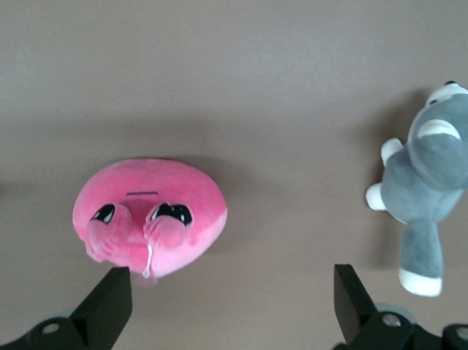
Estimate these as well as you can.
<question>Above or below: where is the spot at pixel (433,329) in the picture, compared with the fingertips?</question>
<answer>Below</answer>
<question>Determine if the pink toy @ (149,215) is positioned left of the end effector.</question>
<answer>Yep</answer>
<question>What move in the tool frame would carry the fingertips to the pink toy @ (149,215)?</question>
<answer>Left: 9.6 cm; down: 3.3 cm; forward: 18.6 cm</answer>
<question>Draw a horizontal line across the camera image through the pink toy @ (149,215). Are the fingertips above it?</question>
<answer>Nope</answer>
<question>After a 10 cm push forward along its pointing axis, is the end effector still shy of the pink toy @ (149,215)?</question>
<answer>Yep</answer>
